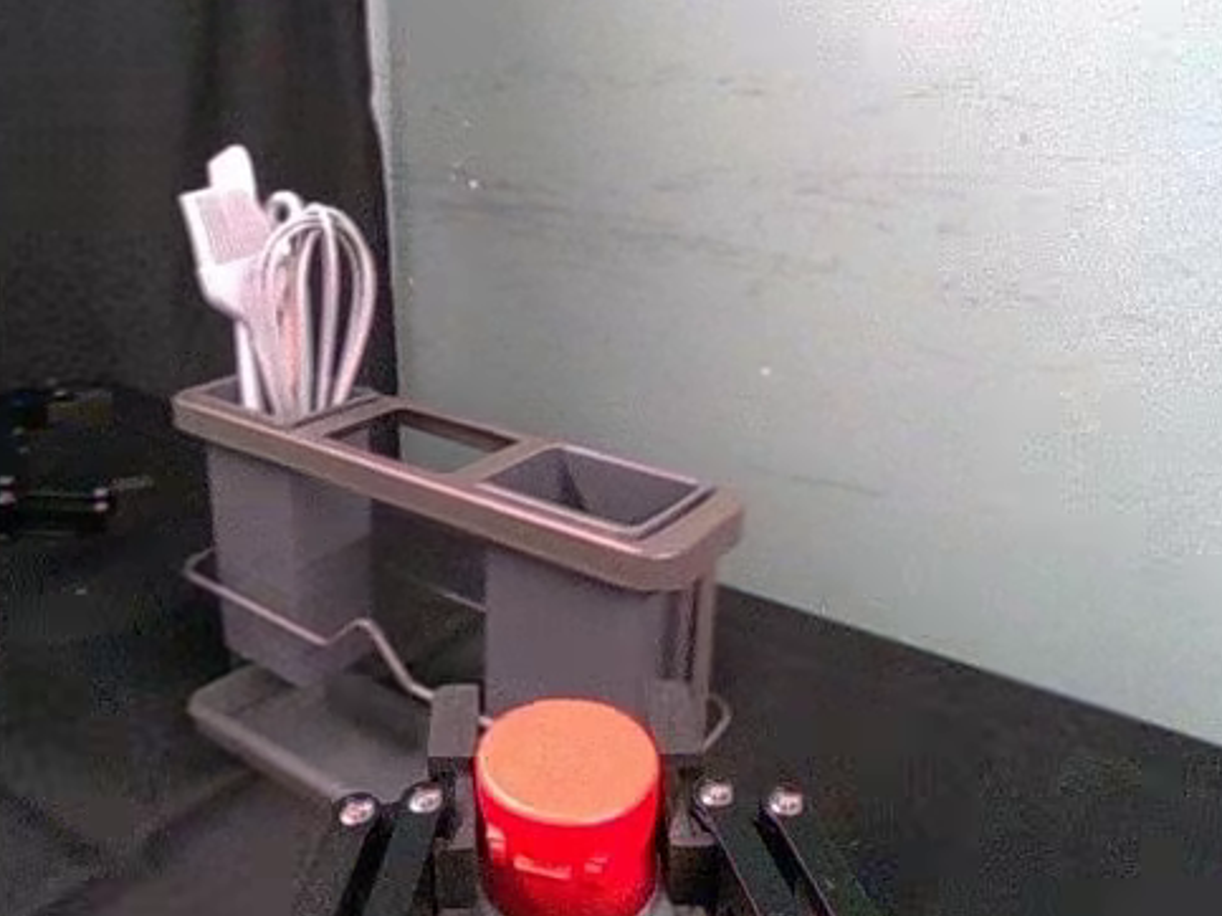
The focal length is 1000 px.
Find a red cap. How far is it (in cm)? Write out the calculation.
Location: (570, 775)
Edges: (481, 810), (656, 810)
Apparent span = 656 - 481 = 175 px
True span ≈ 2.3 cm
Depth = focal length × true span / apparent span = 1000 × 2.3 / 175 = 13.1 cm
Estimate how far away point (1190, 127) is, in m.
0.64
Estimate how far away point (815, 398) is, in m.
0.84
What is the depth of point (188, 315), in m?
1.00
